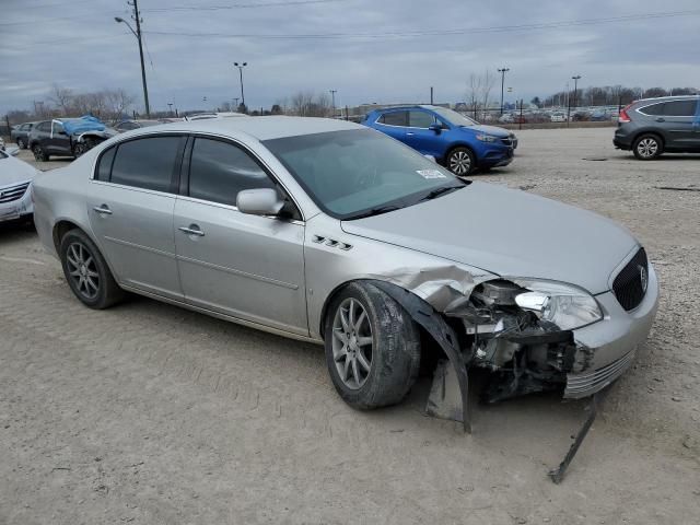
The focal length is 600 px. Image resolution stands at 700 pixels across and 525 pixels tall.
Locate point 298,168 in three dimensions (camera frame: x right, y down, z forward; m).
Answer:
(-0.33, -0.60, 3.88)

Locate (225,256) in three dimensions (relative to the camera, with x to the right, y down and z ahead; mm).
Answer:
(-813, -39, 3947)

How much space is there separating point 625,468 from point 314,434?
1.54 m

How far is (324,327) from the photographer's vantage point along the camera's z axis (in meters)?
3.61

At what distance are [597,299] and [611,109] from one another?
47264 millimetres

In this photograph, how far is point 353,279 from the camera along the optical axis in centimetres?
335

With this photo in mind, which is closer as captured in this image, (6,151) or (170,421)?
(170,421)

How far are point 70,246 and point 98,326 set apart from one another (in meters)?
0.86

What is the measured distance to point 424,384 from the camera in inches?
147

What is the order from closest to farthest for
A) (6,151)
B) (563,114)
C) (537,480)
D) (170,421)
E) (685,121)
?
(537,480)
(170,421)
(6,151)
(685,121)
(563,114)

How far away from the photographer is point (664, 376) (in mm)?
3656

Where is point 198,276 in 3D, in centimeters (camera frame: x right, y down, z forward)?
(-105, 9, 418)

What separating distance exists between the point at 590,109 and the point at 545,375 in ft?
162

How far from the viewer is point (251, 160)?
399 centimetres

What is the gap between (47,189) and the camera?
536cm

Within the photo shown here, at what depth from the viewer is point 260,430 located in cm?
329

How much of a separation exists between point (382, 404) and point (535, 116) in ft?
147

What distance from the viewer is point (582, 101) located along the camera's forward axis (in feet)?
207

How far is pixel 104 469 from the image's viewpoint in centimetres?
299

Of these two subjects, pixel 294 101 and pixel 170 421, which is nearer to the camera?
pixel 170 421

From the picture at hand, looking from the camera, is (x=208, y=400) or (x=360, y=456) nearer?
(x=360, y=456)

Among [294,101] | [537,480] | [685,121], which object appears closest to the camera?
[537,480]

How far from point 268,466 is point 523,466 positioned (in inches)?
48.9
